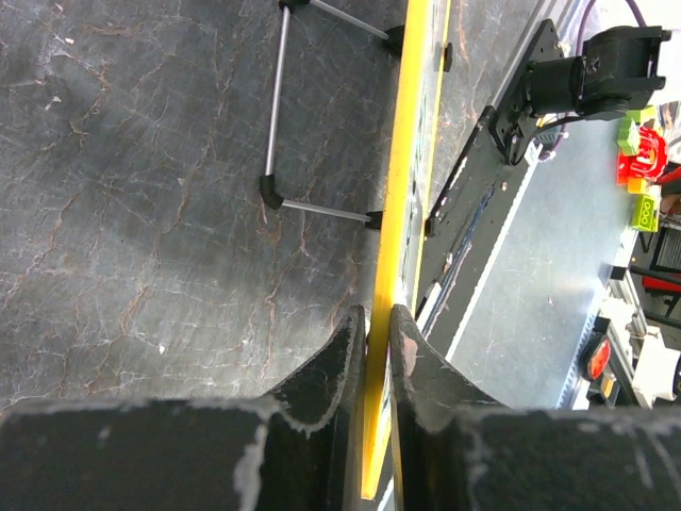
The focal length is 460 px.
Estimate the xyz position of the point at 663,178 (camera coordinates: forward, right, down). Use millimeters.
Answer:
(944, 710, -170)

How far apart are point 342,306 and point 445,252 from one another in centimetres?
14.8

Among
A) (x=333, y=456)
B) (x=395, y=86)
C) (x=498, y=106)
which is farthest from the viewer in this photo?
(x=498, y=106)

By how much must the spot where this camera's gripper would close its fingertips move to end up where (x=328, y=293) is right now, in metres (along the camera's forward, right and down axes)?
(0.234, -0.021, 0.012)

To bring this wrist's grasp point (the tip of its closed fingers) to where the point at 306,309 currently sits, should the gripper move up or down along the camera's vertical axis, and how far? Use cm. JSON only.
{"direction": "down", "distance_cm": 2.4}

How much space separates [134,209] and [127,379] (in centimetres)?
10.2

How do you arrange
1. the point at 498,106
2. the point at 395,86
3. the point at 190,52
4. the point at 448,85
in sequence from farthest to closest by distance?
the point at 498,106 → the point at 448,85 → the point at 395,86 → the point at 190,52

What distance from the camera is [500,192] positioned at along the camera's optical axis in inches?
21.33

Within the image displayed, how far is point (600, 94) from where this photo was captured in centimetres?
46.1

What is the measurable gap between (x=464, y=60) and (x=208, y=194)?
31.7 cm

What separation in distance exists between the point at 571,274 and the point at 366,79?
50.9 centimetres

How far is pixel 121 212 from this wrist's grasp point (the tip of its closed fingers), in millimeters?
192

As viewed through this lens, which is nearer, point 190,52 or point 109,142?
point 109,142

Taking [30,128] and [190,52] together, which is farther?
[190,52]

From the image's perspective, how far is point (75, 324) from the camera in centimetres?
26.7

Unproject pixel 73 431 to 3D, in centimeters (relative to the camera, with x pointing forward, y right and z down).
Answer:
(3.6, -2.0, 1.3)

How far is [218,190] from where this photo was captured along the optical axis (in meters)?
0.313

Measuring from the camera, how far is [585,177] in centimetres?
71.1

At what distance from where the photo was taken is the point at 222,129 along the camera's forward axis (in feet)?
1.016

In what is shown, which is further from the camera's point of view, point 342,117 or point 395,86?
point 395,86

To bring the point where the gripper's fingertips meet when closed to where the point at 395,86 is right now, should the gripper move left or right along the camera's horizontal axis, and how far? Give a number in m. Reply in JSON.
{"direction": "right", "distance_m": 0.038}

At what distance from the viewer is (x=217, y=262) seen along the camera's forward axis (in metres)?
0.317

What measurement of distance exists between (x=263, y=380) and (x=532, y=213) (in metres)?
0.432

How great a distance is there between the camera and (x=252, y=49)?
0.317 m

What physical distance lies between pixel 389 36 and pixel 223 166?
197mm

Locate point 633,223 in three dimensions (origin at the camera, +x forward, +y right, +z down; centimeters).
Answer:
(88.4, 59.9, -6.7)

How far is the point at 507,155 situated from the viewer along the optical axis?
53.4cm
